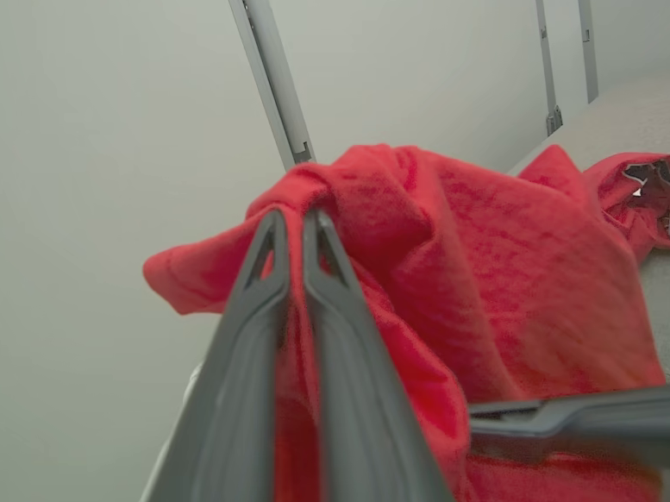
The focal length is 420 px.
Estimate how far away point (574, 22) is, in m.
1.262
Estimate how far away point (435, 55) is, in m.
1.009
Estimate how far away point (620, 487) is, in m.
0.104
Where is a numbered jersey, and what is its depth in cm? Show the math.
Location: (668, 202)
Edges: (646, 153), (656, 247)
Apparent span = √((656 − 646)² + (247 − 153)²) = 95 px
True span ≈ 9.4 cm
Distance = focal length × true span / apparent span = 420 × 9.4 / 95 = 41.6 cm
